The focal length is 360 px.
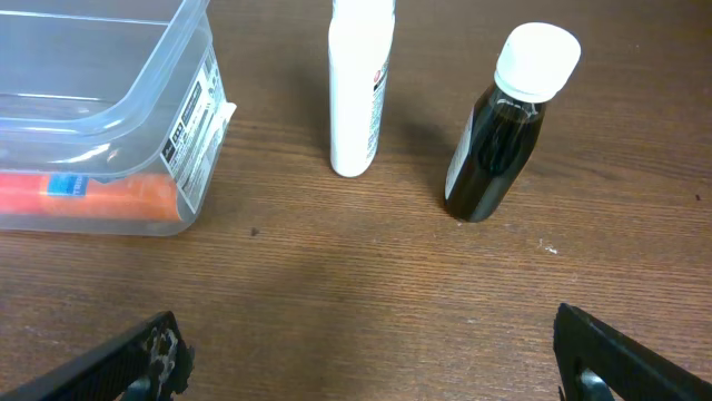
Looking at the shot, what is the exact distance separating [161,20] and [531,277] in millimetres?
256

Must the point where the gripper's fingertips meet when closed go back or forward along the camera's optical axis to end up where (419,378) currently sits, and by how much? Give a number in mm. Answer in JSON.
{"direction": "forward", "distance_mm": 85}

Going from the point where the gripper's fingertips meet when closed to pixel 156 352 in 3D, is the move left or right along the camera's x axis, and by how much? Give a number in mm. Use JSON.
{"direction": "left", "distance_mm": 44}

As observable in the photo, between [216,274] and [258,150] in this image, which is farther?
[258,150]

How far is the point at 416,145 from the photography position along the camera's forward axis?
0.27 meters

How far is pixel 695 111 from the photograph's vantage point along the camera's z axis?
11.77 inches

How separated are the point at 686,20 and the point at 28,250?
0.61 meters

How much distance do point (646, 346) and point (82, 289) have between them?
0.31m

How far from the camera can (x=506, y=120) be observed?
16.9 centimetres

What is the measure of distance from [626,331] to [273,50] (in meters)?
0.33

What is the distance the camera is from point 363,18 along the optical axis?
0.16 meters

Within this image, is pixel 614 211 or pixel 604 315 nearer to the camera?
pixel 604 315

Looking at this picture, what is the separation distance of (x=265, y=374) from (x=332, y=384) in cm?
3.4

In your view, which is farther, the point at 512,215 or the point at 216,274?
the point at 512,215

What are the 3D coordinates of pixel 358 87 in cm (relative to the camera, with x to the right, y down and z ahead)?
(0.3, -5.7, 18.5)

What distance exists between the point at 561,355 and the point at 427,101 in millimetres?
243

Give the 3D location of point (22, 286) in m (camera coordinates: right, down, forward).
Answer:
(-0.185, 0.049, 0.200)

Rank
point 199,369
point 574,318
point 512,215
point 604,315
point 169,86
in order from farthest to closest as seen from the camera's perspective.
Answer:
point 512,215 > point 604,315 > point 199,369 > point 169,86 > point 574,318

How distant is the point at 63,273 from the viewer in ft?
0.67

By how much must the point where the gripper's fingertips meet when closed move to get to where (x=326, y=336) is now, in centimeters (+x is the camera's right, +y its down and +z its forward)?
(-1.4, 3.8, 9.5)

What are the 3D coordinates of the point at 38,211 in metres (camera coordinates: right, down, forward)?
(-0.174, 0.007, 0.197)

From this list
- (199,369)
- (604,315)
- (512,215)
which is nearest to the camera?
(199,369)

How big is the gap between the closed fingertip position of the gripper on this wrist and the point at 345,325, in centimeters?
10.4

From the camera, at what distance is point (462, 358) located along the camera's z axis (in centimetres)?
18.6

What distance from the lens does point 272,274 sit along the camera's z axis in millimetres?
208

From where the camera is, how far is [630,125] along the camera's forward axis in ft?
0.94

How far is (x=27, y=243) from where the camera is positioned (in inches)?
8.46
